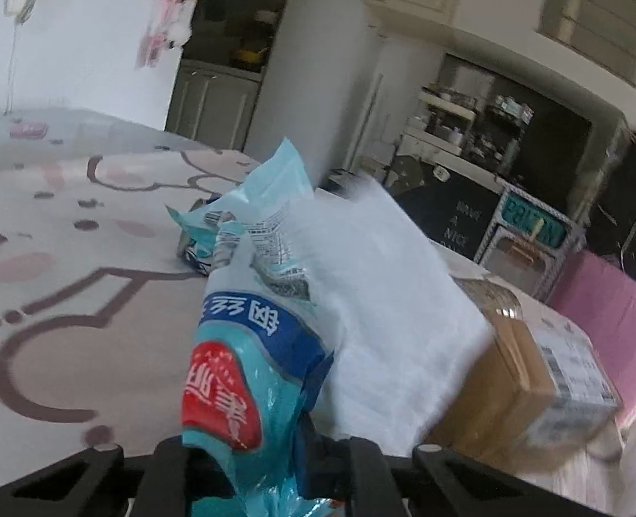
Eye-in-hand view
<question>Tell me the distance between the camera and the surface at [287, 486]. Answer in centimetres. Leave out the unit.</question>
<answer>11.2</answer>
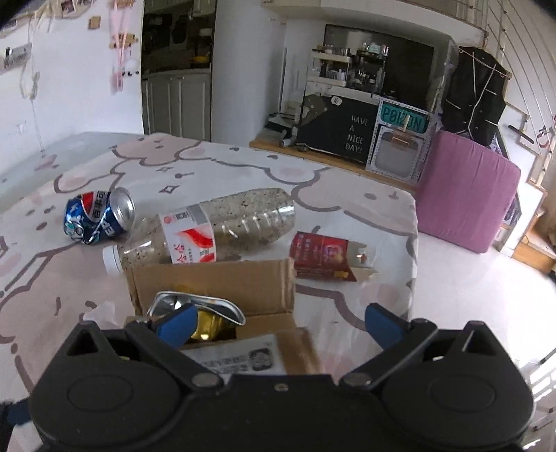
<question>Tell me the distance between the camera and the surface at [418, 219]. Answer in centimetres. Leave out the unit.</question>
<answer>168.2</answer>
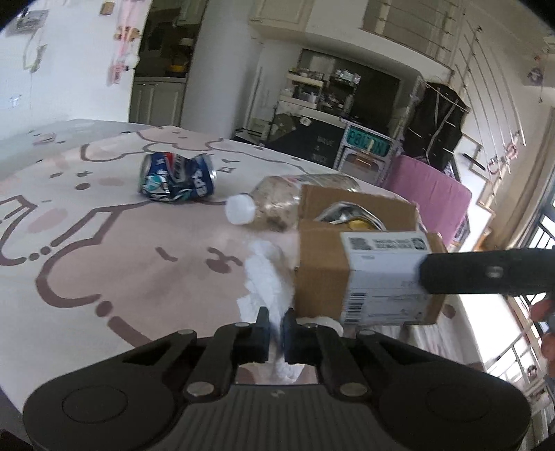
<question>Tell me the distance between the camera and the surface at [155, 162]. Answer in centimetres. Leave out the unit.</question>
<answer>28.1</answer>
